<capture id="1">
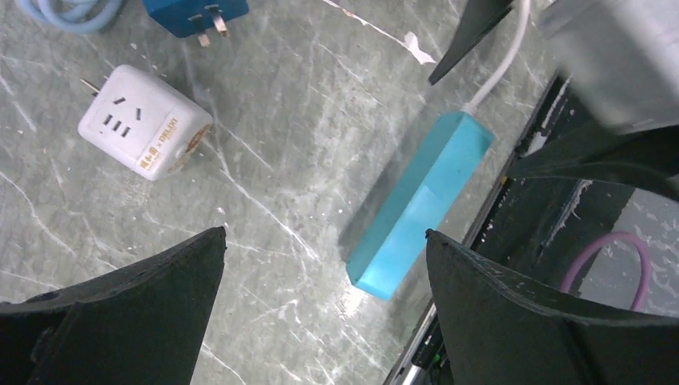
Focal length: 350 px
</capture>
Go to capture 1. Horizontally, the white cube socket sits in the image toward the left.
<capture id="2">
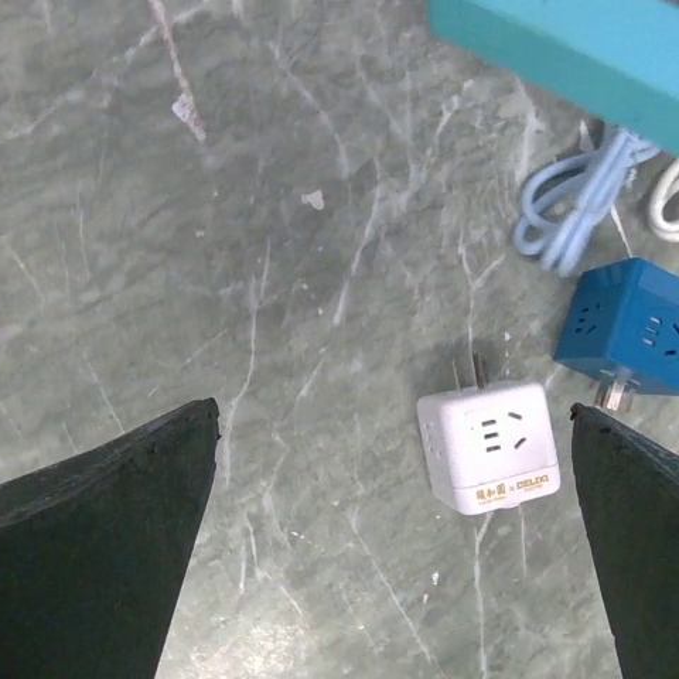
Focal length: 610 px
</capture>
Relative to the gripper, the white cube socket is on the right.
